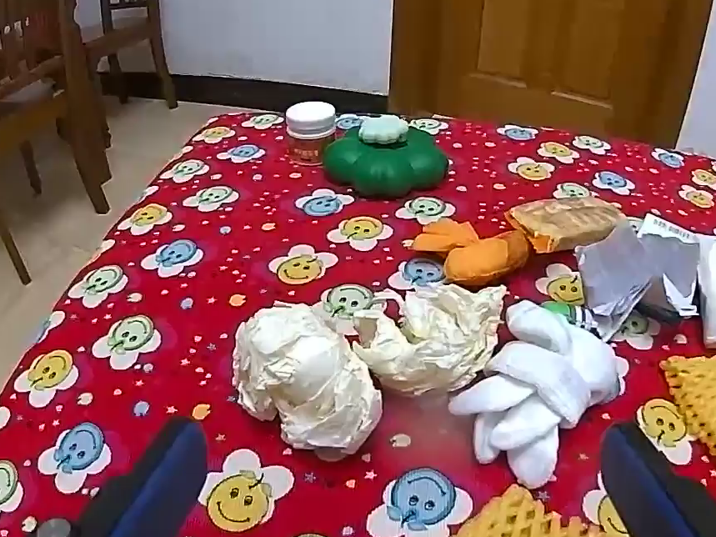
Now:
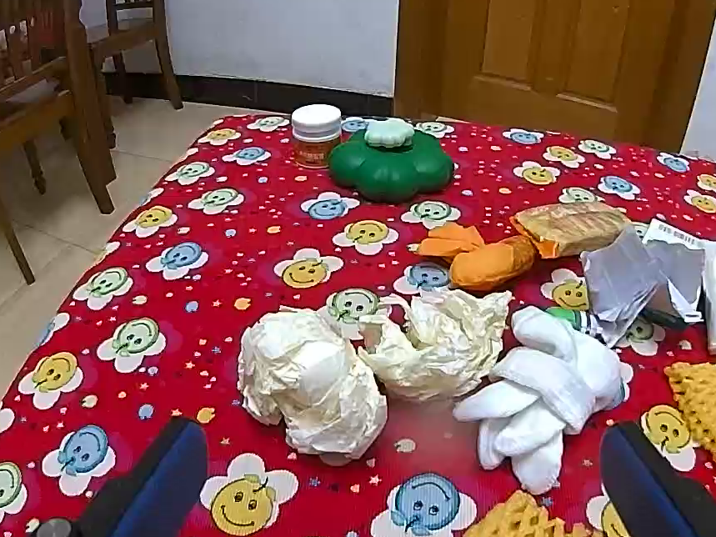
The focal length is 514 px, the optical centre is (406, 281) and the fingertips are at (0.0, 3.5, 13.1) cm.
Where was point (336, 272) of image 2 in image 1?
[330, 268]
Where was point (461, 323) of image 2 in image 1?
[455, 318]
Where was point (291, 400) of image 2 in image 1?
[286, 395]
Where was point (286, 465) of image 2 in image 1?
[281, 461]
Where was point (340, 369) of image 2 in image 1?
[335, 364]
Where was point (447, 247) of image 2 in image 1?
[441, 242]
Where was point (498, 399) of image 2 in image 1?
[494, 393]
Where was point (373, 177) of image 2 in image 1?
[367, 173]
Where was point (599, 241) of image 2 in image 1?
[594, 236]
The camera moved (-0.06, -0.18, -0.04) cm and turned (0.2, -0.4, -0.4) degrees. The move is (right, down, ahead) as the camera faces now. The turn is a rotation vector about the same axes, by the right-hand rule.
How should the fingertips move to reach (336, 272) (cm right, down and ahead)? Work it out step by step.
Match in image 1: (330, 268)
Lens distortion: small
Corrected for the turn = (330, 268) rotated by (-0.2, 0.4, 0.4) degrees = (334, 269)
Disparity in y = 269 − 272 = -3 px, too small to triangulate
Depth ≈ 30.4 cm
Right of the camera = (x − centre x) × depth / focal length = (336 − 406) × 30.4 / 514 = -4.1 cm
Down from the camera = (y − centre y) × depth / focal length = (272 − 281) × 30.4 / 514 = -0.5 cm
Offset = (right, down, depth) − fingertips = (-4.1, -0.5, 30.4) − (0.0, 3.5, 13.1) = (-4.1, -4.0, 17.3) cm
Between the fingers? no
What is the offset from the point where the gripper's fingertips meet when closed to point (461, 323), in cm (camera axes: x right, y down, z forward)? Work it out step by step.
Match in image 1: (455, 318)
Lens distortion: small
Corrected for the turn = (455, 318) rotated by (-0.2, 0.4, 0.4) degrees = (458, 320)
Disparity in x = 458 − 461 = -3 px, too small to triangulate
Depth ≈ 23.3 cm
Right of the camera = (x − centre x) × depth / focal length = (461 − 406) × 23.3 / 514 = 2.5 cm
Down from the camera = (y − centre y) × depth / focal length = (323 − 281) × 23.3 / 514 = 1.9 cm
Offset = (right, down, depth) − fingertips = (2.5, 1.9, 23.3) − (0.0, 3.5, 13.1) = (2.5, -1.6, 10.2) cm
Between the fingers? no
